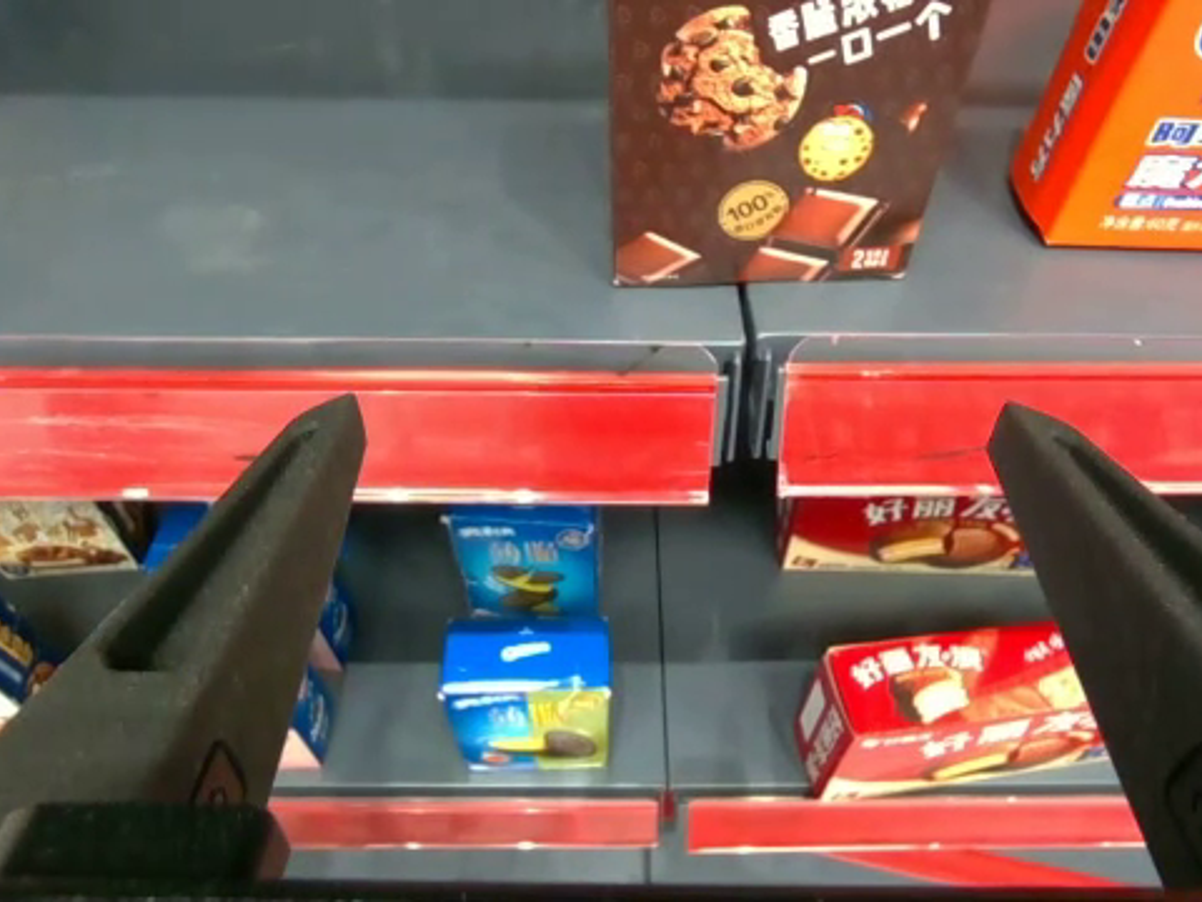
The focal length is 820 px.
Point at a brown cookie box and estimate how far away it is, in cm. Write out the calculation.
Position in the image: (792, 139)
Edges: (612, 144), (947, 144)
Apparent size = 947 − 612 = 335 px
Actual size ≈ 8.5 cm
Depth = focal length × actual size ÷ apparent size = 820 × 8.5 ÷ 335 = 20.8 cm
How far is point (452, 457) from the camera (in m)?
0.232
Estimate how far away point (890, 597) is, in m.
0.580
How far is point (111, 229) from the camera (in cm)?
26.3
